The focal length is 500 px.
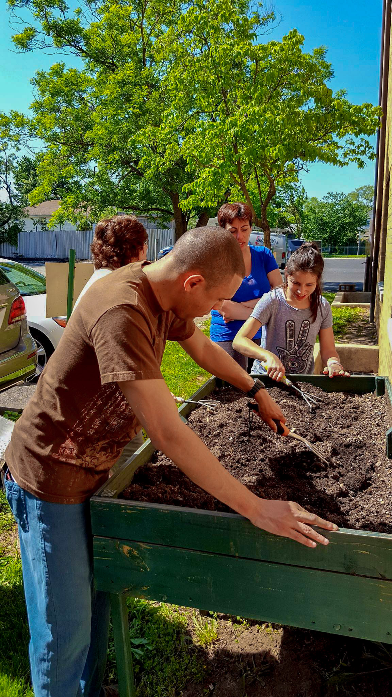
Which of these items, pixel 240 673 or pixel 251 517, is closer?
pixel 251 517

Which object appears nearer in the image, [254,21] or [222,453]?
[222,453]

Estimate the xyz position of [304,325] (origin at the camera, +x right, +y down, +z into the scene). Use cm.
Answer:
(64, -14, 296)

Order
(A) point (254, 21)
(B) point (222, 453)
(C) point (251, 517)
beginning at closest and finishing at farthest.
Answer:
(C) point (251, 517) → (B) point (222, 453) → (A) point (254, 21)

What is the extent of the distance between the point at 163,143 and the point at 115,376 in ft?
41.6

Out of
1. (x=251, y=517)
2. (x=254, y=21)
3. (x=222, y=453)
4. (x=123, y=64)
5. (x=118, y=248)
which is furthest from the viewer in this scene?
(x=123, y=64)

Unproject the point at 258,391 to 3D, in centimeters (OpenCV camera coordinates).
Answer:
(26, 18, 211)

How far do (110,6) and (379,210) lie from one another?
1572 cm

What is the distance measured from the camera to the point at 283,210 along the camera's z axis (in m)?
37.8

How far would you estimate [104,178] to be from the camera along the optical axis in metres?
19.7

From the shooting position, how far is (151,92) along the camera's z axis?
18703 mm

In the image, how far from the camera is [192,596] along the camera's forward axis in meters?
1.49

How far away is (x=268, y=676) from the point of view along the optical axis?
2.11 meters

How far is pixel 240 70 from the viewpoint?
10.2 meters

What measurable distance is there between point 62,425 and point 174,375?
5443mm

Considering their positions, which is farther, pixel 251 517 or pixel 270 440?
pixel 270 440

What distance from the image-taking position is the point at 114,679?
2162 millimetres

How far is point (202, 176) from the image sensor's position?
419 inches

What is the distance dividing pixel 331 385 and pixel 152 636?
1.60 meters

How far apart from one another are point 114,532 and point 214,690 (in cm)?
107

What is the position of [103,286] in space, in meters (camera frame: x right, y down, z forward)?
(-0.25, -0.17, 1.34)

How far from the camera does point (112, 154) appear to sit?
18.4m

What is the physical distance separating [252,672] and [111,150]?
19045mm
